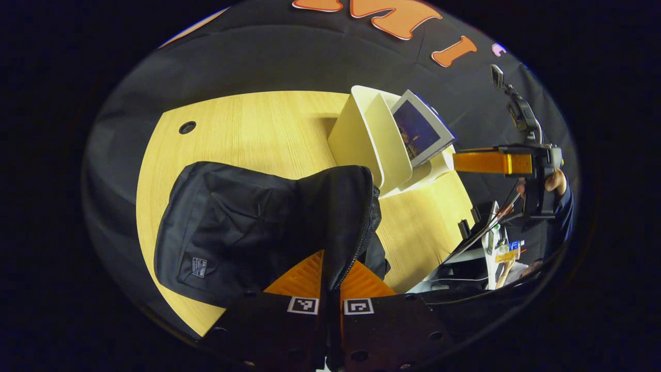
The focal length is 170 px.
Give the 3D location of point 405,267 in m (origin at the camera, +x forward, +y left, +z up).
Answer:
(0.368, -0.205, -0.243)

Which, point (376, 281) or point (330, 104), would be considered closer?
point (376, 281)

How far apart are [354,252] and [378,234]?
302mm

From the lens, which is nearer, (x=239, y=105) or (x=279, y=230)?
(x=279, y=230)

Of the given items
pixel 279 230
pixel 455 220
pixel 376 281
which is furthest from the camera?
pixel 455 220

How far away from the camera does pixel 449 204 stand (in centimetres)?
54.4

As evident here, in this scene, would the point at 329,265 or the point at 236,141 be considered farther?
the point at 236,141

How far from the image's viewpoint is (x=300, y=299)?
63 mm

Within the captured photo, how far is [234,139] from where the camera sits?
353 mm

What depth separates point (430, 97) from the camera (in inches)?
21.70

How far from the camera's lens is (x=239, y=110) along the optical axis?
390mm

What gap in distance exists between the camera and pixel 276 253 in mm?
248

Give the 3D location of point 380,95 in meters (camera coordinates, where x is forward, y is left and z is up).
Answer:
(0.317, -0.120, 0.247)

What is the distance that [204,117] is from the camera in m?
0.342

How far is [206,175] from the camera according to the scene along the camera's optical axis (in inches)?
8.72

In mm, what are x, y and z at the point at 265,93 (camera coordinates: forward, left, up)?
(438, 214, 361)

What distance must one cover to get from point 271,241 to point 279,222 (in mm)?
40

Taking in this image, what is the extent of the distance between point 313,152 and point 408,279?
0.473m

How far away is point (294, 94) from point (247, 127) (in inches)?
9.14

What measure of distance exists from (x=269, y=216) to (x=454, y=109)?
0.925 metres

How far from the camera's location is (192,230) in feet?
0.653

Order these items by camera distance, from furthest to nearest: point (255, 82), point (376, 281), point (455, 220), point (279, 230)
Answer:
point (455, 220) → point (255, 82) → point (279, 230) → point (376, 281)

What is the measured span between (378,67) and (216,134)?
0.609 m
